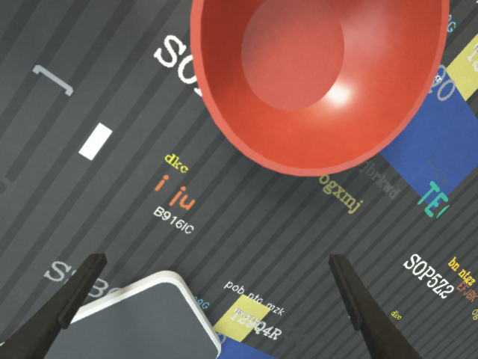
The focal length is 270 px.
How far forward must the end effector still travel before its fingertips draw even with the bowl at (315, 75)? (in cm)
Roughly 3.9 centimeters
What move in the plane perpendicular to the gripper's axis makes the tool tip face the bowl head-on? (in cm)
4.4 centimeters to the right; 7.3 centimeters up
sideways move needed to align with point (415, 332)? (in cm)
14.9 centimeters to the right
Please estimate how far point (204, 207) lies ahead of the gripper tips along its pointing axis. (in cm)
Roughly 2.4 centimeters
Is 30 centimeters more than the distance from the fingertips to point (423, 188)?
Yes
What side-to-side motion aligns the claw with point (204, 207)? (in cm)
0.8 centimeters to the left
